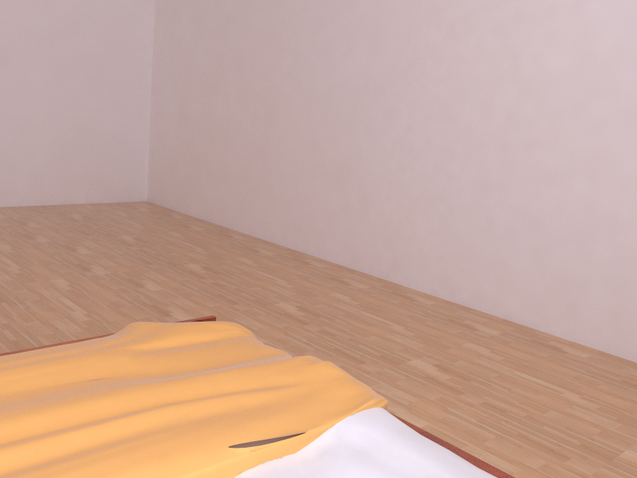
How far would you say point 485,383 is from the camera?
7.97ft

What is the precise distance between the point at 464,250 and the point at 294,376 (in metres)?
2.07

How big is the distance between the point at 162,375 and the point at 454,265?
2235 mm

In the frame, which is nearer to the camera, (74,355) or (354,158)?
(74,355)

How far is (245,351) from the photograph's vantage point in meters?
1.66

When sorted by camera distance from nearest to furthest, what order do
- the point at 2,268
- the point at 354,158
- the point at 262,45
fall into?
the point at 2,268, the point at 354,158, the point at 262,45

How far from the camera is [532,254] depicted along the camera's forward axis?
311 centimetres

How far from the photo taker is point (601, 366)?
272 centimetres

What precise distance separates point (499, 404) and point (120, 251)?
8.13 ft

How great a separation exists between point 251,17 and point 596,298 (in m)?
2.94

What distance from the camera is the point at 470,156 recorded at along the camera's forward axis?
3.31 metres

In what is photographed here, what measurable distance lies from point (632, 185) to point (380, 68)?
153 cm

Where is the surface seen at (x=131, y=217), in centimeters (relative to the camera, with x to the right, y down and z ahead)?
(-143, -17, 497)

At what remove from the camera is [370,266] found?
12.7 feet

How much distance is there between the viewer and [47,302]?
2856mm

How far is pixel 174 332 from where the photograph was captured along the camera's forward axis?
1.71 meters

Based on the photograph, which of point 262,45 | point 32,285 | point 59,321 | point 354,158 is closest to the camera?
point 59,321

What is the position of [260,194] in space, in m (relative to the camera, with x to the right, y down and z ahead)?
(-0.41, -0.31, 4.57)

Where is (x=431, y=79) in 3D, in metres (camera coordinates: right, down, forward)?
(0.60, -0.84, 3.45)

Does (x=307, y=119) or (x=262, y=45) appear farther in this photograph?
(x=262, y=45)

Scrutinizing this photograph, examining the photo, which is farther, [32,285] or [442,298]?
[442,298]

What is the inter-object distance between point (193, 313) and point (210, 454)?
179 centimetres

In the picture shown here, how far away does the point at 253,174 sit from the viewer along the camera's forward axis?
4607 millimetres
